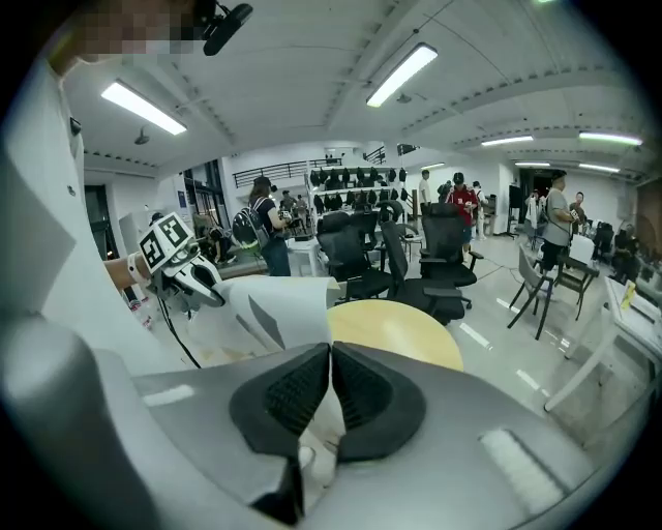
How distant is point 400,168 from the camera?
2.53 metres

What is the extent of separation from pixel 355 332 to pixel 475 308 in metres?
1.77

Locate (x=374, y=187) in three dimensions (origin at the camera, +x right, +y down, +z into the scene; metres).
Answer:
(0.758, -1.305, 2.603)

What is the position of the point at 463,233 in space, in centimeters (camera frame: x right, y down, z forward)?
(141.4, -29.7, 138.6)

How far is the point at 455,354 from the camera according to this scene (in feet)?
1.20

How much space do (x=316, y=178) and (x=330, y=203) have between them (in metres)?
0.47

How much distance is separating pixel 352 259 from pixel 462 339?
52.94 inches

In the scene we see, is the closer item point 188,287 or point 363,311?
point 188,287

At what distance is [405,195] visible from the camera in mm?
2656

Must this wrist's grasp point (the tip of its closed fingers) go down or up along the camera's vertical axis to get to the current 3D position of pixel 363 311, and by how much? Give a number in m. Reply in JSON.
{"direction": "down", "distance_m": 0.153}

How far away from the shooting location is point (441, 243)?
147.4 centimetres

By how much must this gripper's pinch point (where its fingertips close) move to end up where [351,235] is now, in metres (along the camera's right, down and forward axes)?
(0.213, -0.334, 1.599)

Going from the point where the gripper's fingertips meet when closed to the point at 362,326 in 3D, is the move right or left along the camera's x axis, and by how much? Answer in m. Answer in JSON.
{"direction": "right", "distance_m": 0.117}

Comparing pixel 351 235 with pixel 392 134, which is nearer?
pixel 351 235

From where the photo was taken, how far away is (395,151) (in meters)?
2.86

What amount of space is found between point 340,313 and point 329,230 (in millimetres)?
1175

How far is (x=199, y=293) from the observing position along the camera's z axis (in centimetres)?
24.7

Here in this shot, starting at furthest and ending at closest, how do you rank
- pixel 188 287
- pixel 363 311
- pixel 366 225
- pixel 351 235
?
pixel 366 225 → pixel 351 235 → pixel 363 311 → pixel 188 287

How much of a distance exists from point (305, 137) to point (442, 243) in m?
3.16

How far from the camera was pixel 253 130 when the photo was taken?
212.0 centimetres

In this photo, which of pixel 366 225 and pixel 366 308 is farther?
pixel 366 225

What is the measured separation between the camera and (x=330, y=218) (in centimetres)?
164.7

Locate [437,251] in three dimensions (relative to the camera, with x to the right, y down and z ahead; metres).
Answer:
(1.117, -0.106, 1.496)

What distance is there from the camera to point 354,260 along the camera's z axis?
1.66 m

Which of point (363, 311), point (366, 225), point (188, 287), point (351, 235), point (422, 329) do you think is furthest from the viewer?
point (366, 225)

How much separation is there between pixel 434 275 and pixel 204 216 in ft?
17.77

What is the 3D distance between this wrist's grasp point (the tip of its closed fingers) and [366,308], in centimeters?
56.5
